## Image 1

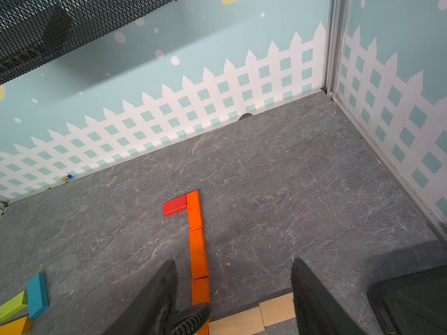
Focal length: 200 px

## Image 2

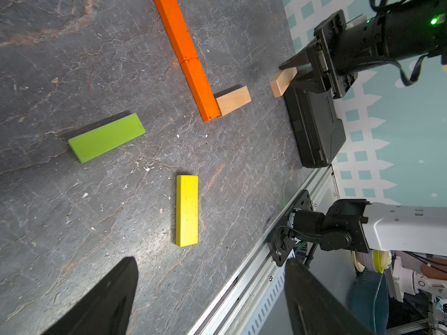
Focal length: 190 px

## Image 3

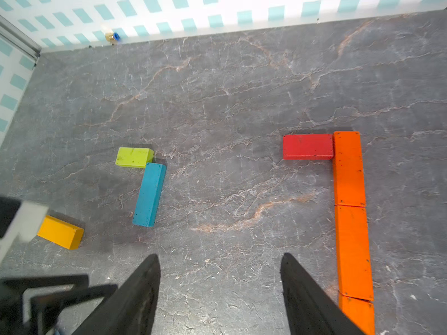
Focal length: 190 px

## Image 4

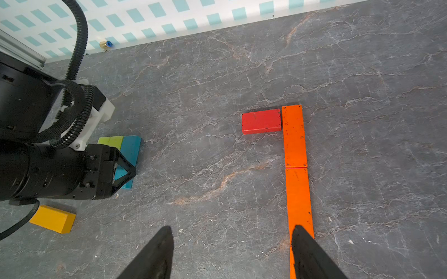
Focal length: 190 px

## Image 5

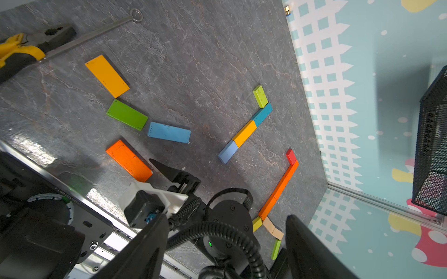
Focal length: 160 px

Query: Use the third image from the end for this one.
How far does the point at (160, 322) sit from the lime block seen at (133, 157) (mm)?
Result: 225
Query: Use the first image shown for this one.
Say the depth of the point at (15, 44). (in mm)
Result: 293
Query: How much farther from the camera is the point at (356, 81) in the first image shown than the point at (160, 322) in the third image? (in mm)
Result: 213
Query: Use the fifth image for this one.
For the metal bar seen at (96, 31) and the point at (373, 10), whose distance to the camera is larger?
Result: point at (373, 10)
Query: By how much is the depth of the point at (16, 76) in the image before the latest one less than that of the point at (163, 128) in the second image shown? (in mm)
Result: 89
